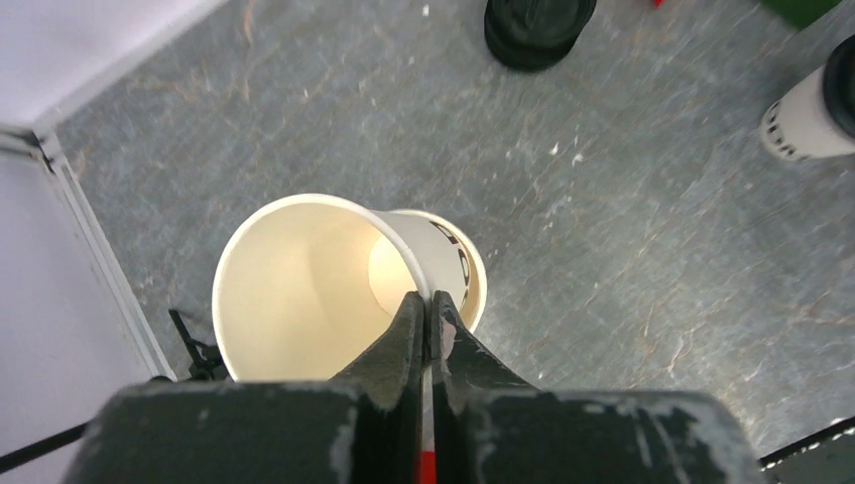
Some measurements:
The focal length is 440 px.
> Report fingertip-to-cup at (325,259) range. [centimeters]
7.0
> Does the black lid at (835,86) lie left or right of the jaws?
right
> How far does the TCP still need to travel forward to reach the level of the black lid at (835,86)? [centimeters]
19.3
